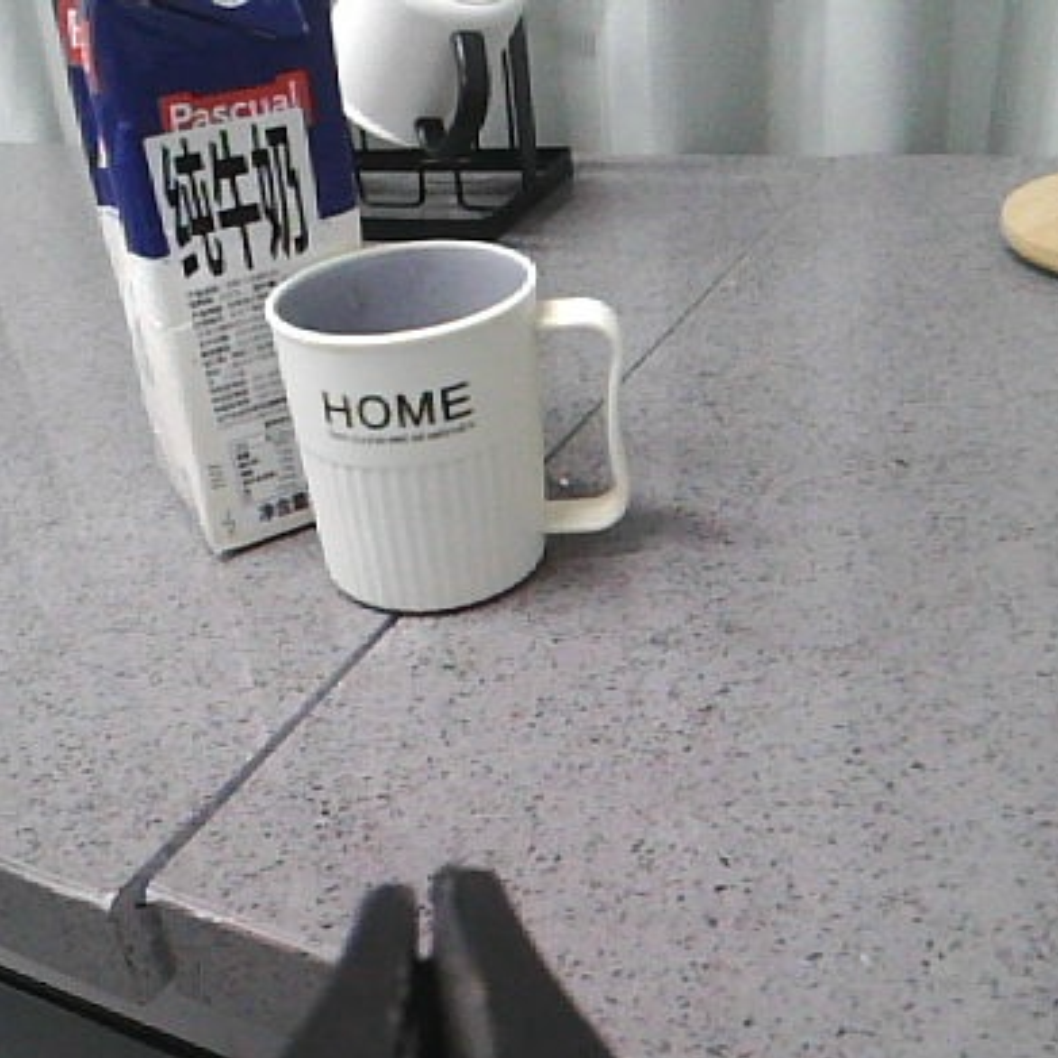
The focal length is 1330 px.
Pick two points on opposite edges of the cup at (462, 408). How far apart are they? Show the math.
True size ≈ 11.3 cm
Edge pixels: (423, 241), (506, 588)
Size in the image = √((506 − 423)² + (588 − 241)²) = 357 px
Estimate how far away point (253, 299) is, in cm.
43.0
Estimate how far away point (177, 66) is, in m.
0.39
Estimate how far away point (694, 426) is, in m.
0.51
